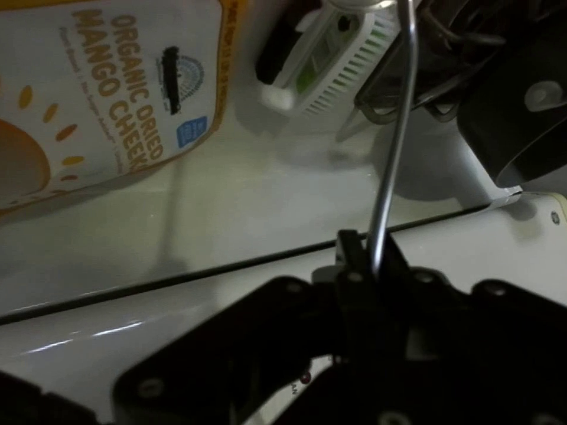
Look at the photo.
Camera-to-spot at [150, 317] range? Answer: 11.2 in
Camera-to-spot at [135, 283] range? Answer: 13.5 in
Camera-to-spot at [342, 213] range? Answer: 17.8 in
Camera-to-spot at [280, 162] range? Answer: 16.8 in
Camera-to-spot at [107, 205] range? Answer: 13.5 in
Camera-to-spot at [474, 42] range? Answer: 13.5 in
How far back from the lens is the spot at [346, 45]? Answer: 11.2 in
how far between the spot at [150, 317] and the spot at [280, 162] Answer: 8.1 in
